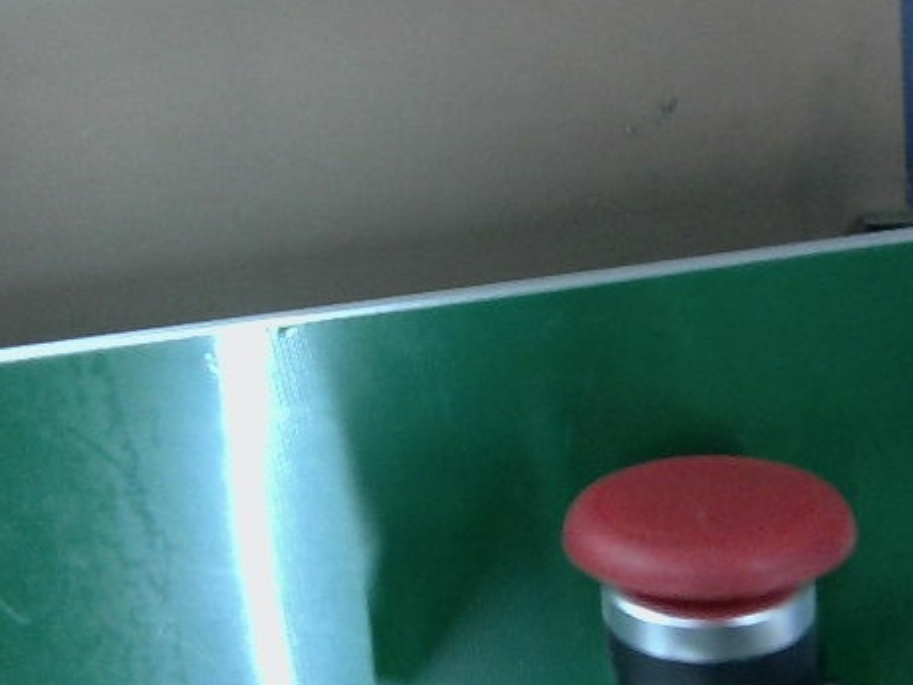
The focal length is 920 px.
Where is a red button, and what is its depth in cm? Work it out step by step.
Position in the image: (709, 537)
Edges: (564, 536), (854, 536)
Apparent span = 854 - 564 = 290 px
Physical span ≈ 4.1 cm
Depth = focal length × physical span / apparent span = 920 × 4.1 / 290 = 13.0 cm
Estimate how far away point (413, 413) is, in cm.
15.1
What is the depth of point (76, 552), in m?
0.162
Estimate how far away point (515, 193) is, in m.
0.212
